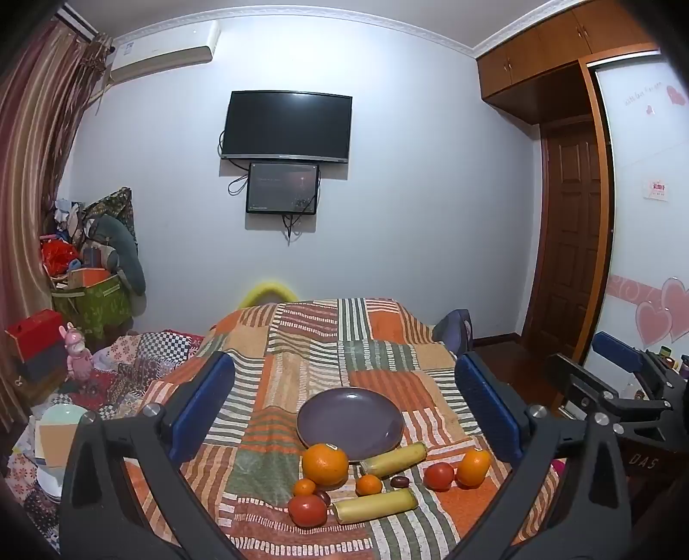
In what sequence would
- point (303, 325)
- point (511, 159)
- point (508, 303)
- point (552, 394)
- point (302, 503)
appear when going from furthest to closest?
point (508, 303), point (511, 159), point (552, 394), point (303, 325), point (302, 503)

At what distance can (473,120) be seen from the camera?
155.2cm

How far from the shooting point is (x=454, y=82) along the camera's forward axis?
1456 mm

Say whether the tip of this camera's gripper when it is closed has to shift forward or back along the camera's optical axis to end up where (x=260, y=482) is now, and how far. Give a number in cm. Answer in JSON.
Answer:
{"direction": "forward", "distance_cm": 14.8}

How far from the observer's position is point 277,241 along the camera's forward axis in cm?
148.2

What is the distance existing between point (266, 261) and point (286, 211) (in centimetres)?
31.8

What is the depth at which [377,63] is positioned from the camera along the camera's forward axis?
1334 millimetres

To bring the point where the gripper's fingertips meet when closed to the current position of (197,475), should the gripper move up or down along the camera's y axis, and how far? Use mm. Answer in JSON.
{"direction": "down", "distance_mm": 256}

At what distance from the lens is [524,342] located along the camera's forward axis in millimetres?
1937

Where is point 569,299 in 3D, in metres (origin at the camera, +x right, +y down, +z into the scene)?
(1.710, 0.162, 1.484)

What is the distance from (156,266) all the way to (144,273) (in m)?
0.11

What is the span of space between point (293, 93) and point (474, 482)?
1.74 meters

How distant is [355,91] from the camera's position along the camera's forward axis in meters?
1.36

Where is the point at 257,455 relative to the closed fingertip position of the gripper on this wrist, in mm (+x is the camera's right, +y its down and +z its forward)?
(-138, 243, 200)

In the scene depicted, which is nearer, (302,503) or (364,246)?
(302,503)

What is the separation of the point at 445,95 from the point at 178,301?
90.12 inches

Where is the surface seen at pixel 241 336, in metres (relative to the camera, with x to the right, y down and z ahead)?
(-0.281, 0.157, 0.666)

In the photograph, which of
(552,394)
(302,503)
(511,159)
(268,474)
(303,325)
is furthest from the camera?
(511,159)

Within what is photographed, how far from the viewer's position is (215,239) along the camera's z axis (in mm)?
1400

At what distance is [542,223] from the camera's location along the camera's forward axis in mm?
1751

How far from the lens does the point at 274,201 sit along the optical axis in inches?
53.24

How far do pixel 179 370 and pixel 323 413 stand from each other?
340mm

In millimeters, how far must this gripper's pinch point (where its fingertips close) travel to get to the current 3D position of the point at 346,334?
664

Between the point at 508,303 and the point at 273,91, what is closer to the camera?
the point at 273,91

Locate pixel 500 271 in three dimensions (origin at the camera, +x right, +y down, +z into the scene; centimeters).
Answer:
(124.7, -5.5, 187.8)

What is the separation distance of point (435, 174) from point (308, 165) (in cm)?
83.1

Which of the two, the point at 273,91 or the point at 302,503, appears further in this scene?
the point at 273,91
